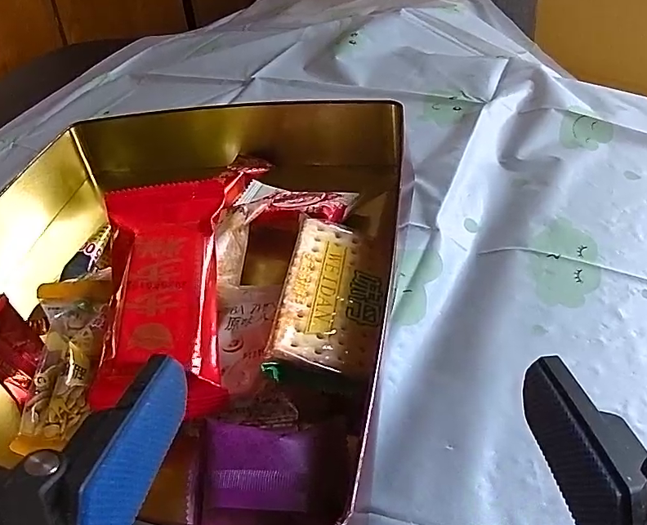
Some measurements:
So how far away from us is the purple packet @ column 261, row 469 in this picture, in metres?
about 0.17 m
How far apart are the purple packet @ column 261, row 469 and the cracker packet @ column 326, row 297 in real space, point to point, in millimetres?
about 80 mm
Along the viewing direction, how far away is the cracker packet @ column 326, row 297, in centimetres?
about 22 cm
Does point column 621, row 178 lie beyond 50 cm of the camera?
no
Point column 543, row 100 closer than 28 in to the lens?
yes
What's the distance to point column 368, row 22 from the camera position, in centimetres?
about 52 cm
